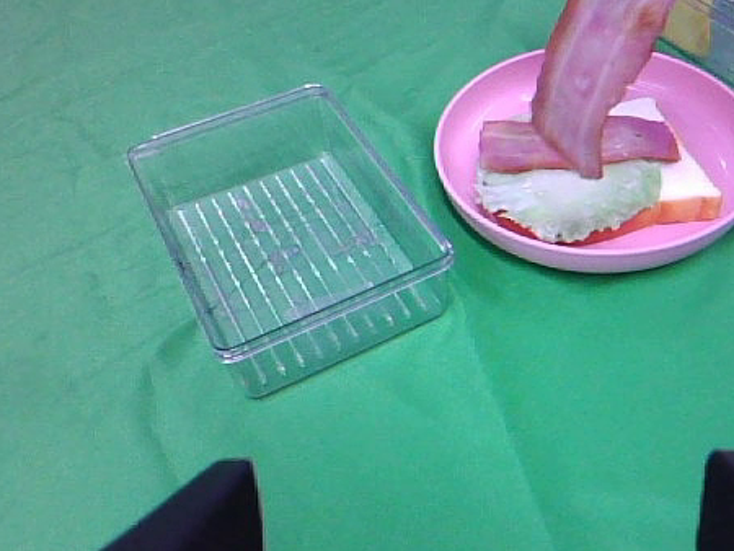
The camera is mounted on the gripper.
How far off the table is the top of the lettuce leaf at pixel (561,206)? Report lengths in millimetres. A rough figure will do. Around 28 mm
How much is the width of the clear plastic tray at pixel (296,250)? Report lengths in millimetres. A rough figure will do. Around 133 mm
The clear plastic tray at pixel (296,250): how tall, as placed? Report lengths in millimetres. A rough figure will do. Around 48 mm
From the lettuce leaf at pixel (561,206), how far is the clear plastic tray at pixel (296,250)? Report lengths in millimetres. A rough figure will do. Around 167 mm
